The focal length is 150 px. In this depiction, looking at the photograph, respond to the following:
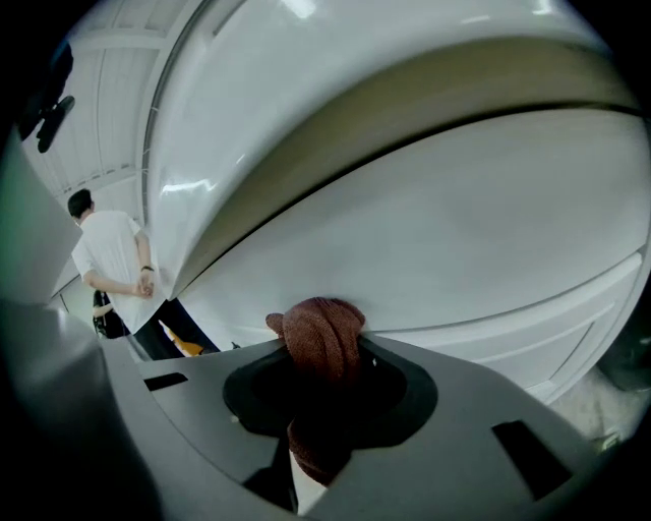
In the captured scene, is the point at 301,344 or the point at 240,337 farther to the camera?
the point at 240,337

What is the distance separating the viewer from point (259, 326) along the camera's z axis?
0.161 meters

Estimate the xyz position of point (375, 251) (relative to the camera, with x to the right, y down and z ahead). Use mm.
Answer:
(20, -3, 65)

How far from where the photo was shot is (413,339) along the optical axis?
0.083 meters

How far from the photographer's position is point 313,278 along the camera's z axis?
8.8cm

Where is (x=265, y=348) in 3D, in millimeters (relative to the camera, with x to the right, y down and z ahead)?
(-36, 51, 76)

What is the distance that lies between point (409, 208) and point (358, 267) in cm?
3.5

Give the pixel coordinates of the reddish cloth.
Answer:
(321, 324)

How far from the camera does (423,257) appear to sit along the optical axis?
0.191ft

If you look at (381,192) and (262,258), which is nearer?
(381,192)

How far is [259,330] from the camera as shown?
0.169 m

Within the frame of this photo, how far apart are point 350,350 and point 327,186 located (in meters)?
0.088

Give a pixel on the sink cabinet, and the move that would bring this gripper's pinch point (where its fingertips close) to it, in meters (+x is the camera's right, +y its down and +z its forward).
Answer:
[436, 254], offset (0.051, -0.055, -0.051)

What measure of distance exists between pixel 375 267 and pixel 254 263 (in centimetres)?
8.2

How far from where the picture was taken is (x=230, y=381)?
4.5 centimetres

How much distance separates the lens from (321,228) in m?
0.070

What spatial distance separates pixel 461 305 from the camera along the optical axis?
0.199 ft

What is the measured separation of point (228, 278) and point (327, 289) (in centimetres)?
10.8

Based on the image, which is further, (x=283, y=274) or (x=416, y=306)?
(x=283, y=274)
